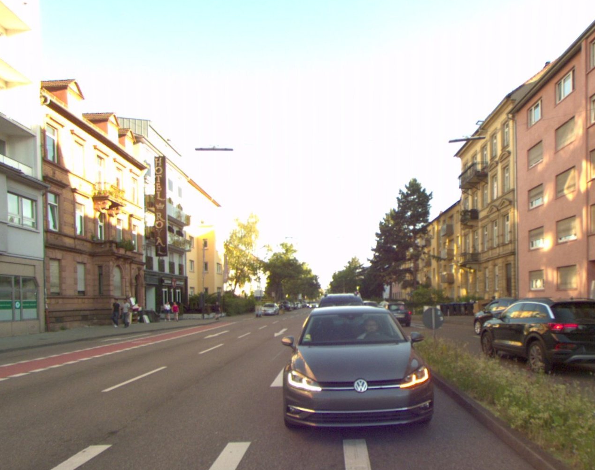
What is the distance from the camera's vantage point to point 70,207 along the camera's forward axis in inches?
1100

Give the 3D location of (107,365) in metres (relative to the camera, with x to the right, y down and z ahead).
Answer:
(-5.38, 3.78, 12.25)

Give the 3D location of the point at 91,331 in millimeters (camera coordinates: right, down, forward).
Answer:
(-12042, 5802, 25768)

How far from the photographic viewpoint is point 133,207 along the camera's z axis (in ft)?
120

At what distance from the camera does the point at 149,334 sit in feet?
82.9

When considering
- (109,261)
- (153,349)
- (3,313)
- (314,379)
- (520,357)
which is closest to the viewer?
(314,379)

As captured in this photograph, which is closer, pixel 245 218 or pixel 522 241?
pixel 522 241

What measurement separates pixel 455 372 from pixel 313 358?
299cm

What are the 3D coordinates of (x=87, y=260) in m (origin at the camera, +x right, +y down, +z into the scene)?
(-13.43, 1.87, 29.07)

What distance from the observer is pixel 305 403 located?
4.43 meters

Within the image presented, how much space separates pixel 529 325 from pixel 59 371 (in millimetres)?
11798

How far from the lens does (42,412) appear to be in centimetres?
701

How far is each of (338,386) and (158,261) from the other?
38.6 metres

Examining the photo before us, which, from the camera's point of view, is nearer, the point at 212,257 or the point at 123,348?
the point at 123,348

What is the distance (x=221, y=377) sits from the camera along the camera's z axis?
374 inches

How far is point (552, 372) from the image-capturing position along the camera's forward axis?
24.3ft

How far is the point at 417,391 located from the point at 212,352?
11.2 m

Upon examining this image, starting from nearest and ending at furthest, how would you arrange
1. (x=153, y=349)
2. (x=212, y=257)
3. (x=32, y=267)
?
(x=153, y=349) → (x=32, y=267) → (x=212, y=257)

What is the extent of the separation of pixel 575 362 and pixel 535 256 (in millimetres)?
24640

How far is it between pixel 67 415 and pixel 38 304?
65.2 feet

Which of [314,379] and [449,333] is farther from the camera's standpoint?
[449,333]

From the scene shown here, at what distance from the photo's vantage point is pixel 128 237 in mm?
35207

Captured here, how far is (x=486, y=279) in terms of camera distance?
38064mm
